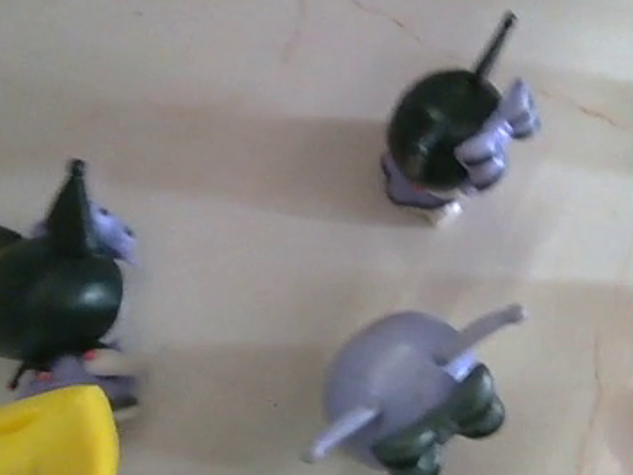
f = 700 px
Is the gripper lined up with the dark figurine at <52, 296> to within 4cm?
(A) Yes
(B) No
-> (B) No
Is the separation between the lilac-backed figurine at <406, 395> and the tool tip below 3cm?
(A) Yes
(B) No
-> (B) No
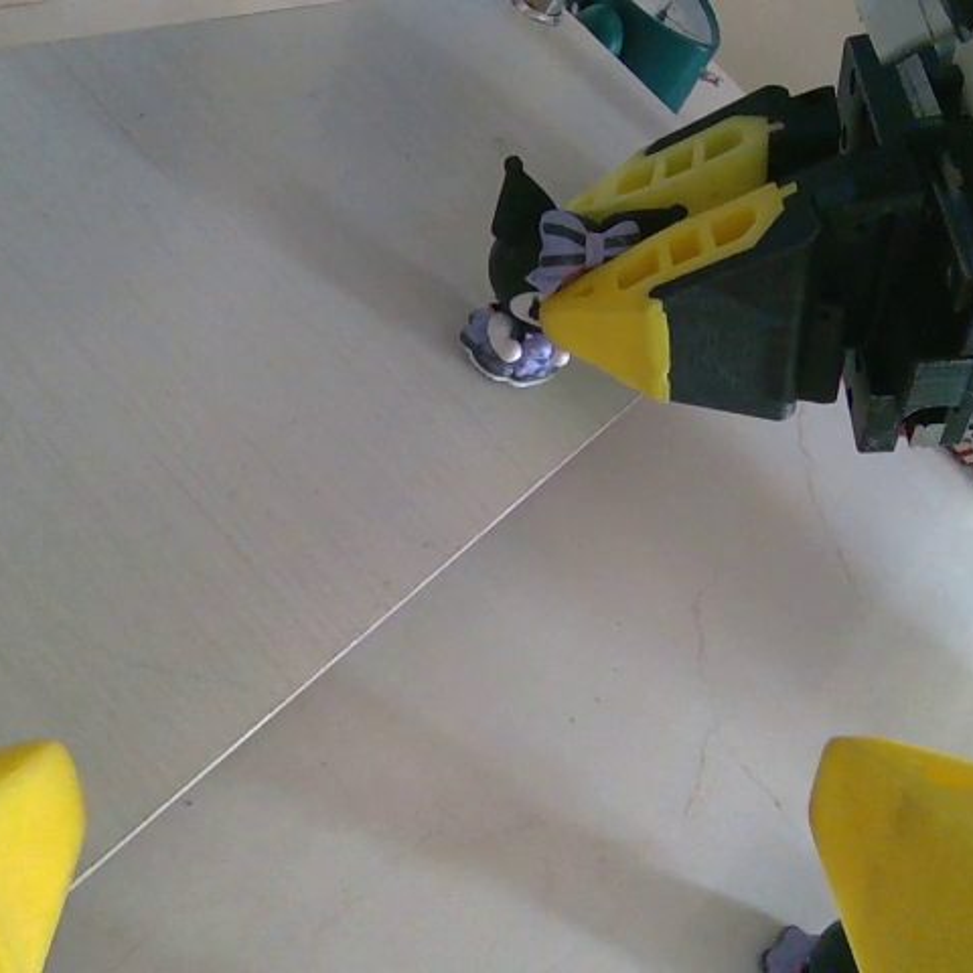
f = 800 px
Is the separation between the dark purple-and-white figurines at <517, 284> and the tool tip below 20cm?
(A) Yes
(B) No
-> (A) Yes
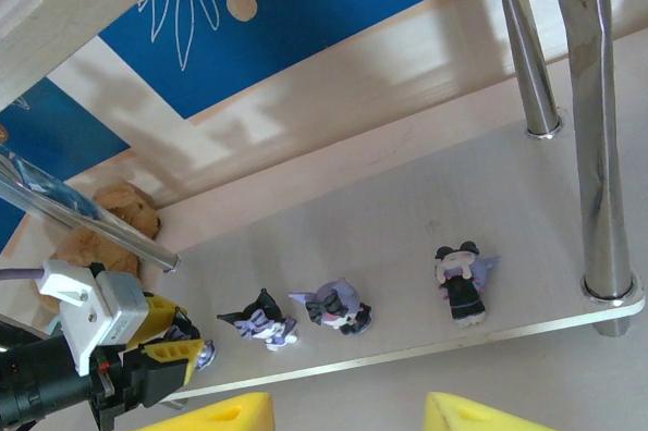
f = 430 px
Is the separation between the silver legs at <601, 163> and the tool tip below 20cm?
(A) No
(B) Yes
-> (B) Yes
